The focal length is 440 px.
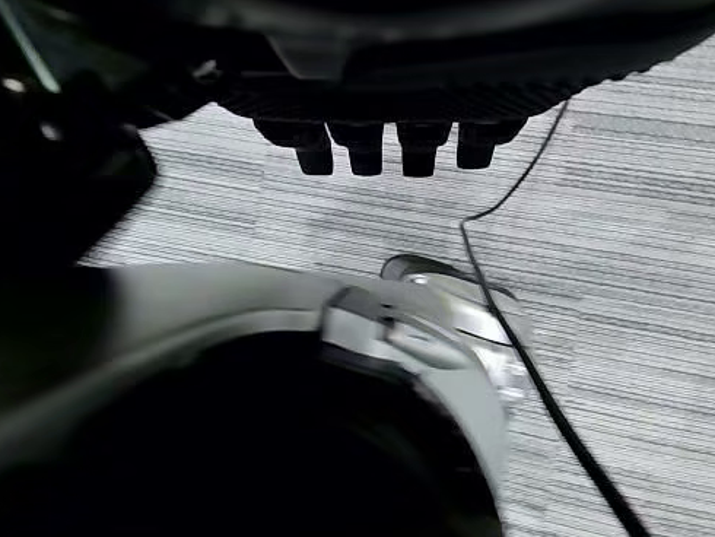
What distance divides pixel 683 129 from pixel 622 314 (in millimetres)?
240

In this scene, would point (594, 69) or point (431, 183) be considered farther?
point (431, 183)

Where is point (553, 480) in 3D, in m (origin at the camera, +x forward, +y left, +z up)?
(0.579, -0.262, -0.283)

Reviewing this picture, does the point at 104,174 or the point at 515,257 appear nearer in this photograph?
the point at 104,174

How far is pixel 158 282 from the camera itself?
0.326ft

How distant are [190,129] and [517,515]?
0.721m

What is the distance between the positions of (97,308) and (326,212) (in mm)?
577

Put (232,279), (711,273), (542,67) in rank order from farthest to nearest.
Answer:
(711,273) > (232,279) > (542,67)

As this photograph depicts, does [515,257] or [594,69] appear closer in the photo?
[594,69]

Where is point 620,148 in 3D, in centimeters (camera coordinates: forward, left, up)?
(52.9, -33.1, 15.2)

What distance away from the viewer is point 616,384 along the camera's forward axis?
0.553 m

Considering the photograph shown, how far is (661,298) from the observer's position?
532mm

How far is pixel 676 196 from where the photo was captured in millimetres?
519

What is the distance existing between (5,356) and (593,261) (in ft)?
1.974

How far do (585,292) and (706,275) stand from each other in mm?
144

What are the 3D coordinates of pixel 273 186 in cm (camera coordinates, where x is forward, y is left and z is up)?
(65.1, 12.1, 12.1)

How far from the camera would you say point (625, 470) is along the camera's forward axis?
558 mm

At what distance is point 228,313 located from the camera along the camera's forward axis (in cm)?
10.0

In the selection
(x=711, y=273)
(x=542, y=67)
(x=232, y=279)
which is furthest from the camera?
(x=711, y=273)

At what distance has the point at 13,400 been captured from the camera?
0.224ft

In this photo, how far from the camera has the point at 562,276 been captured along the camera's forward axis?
558 millimetres

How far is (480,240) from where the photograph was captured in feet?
1.908

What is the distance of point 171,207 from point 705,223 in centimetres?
73.2
